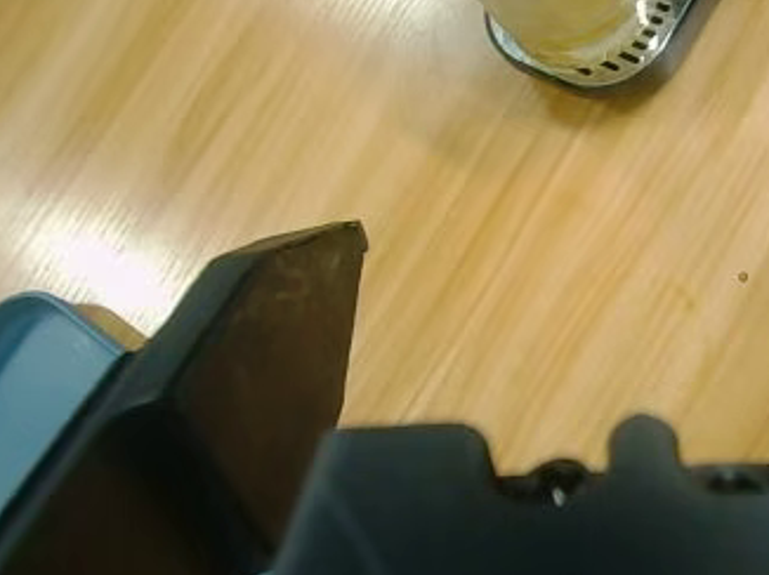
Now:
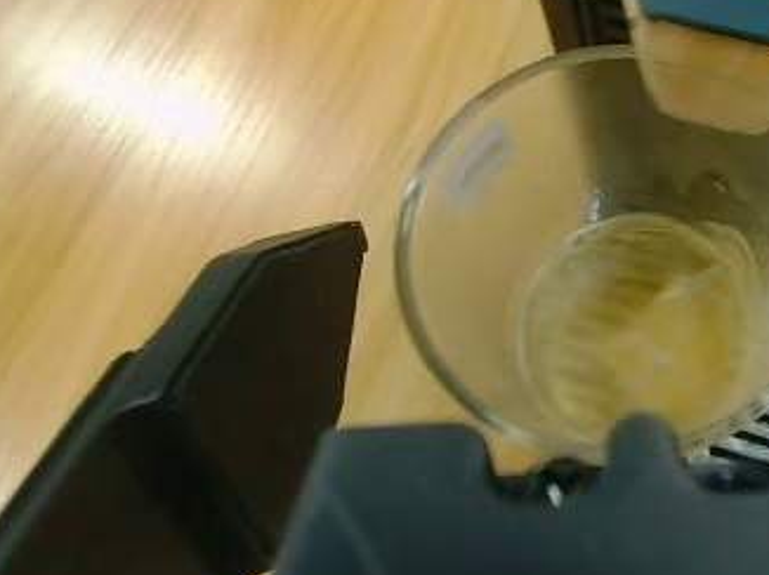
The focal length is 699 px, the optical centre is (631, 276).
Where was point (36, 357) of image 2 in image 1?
out of view
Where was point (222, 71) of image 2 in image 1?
out of view
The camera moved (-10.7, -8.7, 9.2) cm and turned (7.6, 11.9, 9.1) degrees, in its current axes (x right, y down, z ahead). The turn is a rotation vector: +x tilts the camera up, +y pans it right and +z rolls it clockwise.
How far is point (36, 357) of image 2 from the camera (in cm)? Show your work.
Match in image 1: out of view, so can't triangulate
Estimated depth ≈ 22.7 cm
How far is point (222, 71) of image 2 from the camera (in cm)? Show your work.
Match in image 1: out of view, so can't triangulate
Estimated depth ≈ 26.1 cm
